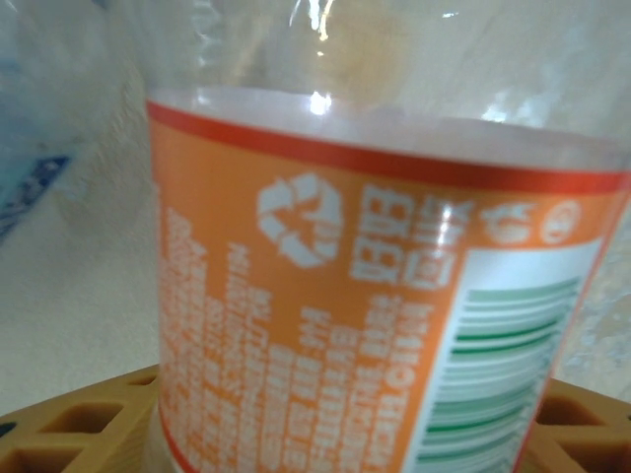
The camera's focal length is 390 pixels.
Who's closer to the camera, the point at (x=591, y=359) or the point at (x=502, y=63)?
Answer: point at (x=502, y=63)
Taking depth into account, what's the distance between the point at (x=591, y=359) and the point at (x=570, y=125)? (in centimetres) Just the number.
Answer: 9.7
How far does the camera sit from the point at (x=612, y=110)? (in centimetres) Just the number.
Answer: 13.1
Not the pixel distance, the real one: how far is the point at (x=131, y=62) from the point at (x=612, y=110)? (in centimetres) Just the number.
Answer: 16.0
